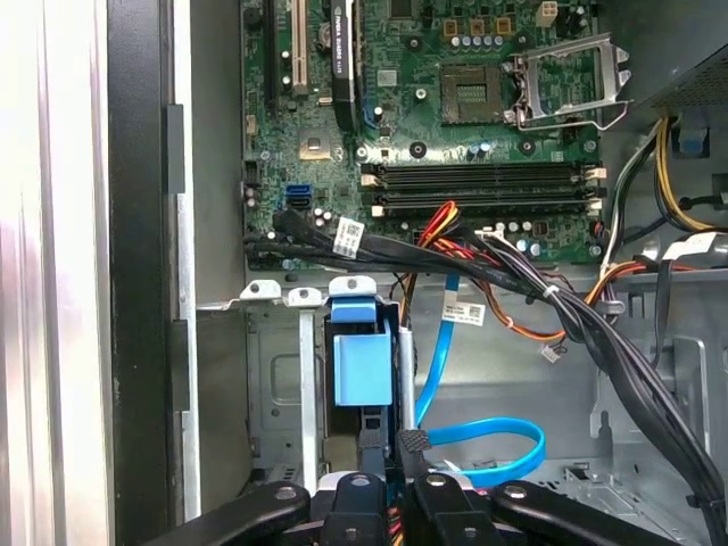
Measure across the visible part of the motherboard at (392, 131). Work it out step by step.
True size ≈ 24.1 cm
Edges: (243, 131), (597, 131)
Apparent size = 597 − 243 = 354 px
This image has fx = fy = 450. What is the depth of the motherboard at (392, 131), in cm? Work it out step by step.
Distance from the camera = focal length × true size ÷ apparent size = 450 × 24.1 ÷ 354 = 30.6 cm
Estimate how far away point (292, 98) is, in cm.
31.0
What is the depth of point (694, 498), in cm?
19.3
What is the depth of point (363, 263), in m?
0.243
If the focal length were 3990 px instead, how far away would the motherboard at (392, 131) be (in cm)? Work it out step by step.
Distance from the camera = focal length × true size ÷ apparent size = 3990 × 24.1 ÷ 354 = 271.6 cm
